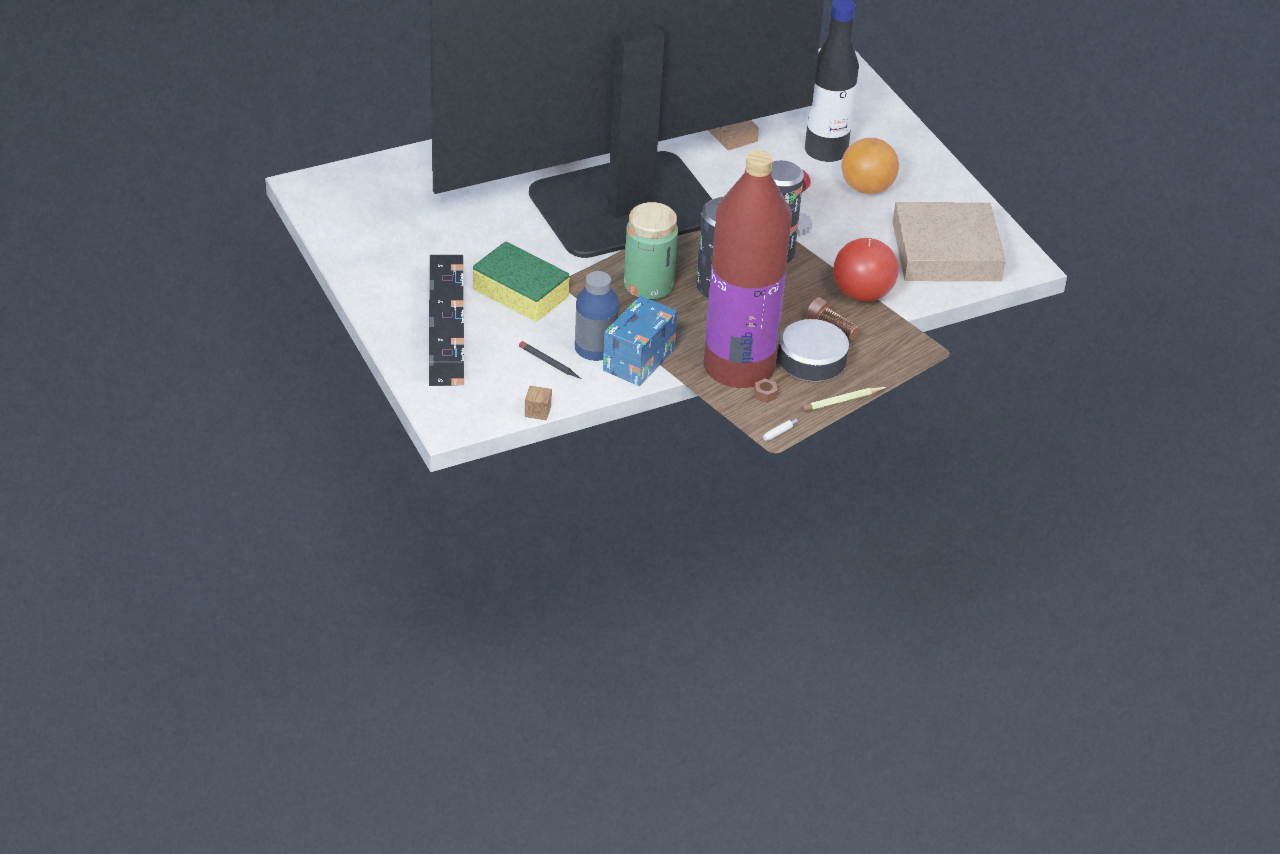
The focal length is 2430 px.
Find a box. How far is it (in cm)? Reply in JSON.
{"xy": [639, 340], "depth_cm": 290.3}
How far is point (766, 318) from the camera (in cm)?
287.9
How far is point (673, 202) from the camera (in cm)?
319.7
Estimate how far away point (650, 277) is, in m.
3.029
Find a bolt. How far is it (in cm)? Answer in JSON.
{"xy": [832, 317], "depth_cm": 301.7}
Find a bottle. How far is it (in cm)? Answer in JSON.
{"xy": [594, 315], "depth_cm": 292.1}
